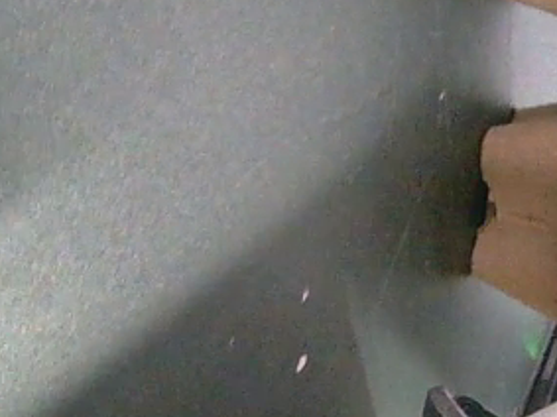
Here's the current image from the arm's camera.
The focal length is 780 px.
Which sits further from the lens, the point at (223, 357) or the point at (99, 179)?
point at (223, 357)
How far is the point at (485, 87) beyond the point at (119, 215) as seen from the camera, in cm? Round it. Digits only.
17
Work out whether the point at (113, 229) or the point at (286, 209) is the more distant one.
point at (286, 209)
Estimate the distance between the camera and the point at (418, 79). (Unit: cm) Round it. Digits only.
23
